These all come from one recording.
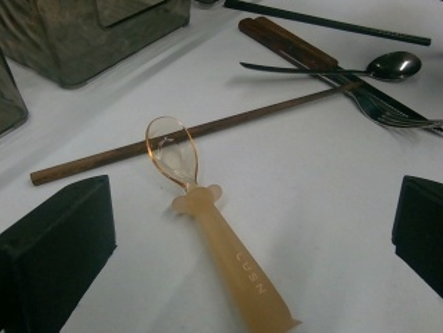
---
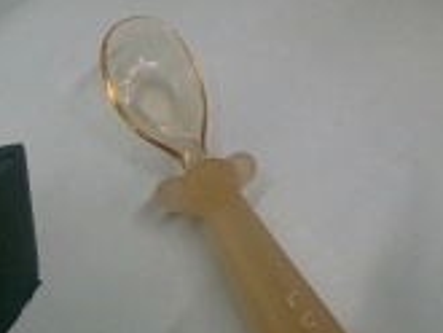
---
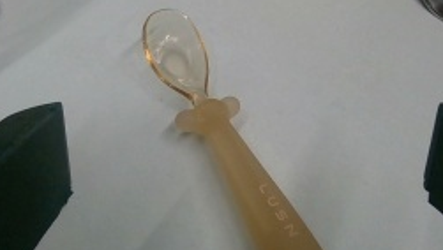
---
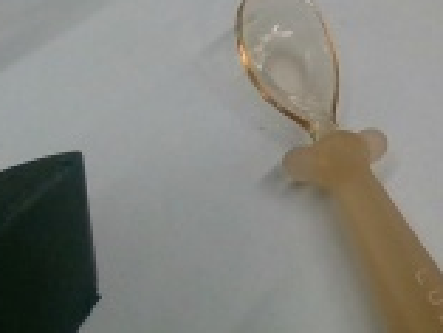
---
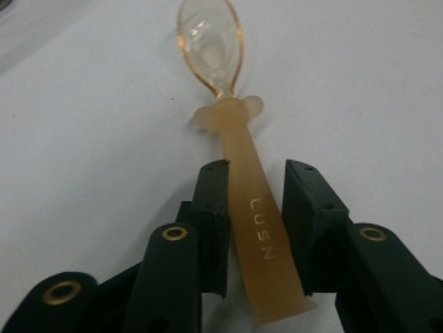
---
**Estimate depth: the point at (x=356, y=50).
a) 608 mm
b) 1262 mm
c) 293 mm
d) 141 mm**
d)

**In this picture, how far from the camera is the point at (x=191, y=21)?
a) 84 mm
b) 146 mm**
b)

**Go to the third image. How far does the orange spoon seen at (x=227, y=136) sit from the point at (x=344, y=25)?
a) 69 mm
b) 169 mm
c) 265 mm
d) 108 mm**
d)

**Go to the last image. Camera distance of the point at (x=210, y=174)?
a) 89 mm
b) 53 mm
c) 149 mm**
a)

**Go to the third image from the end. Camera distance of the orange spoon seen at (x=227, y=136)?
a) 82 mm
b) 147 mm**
b)

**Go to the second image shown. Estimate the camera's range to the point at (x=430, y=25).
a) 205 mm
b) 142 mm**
a)

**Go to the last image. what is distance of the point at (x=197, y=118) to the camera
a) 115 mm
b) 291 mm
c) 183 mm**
a)

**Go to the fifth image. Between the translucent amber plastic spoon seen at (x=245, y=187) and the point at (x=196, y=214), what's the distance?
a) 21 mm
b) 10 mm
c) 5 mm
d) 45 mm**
a)

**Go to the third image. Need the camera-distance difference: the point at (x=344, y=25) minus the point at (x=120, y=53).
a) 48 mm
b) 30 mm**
b)

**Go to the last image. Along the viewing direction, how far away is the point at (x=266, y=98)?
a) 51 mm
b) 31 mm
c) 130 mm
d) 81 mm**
c)

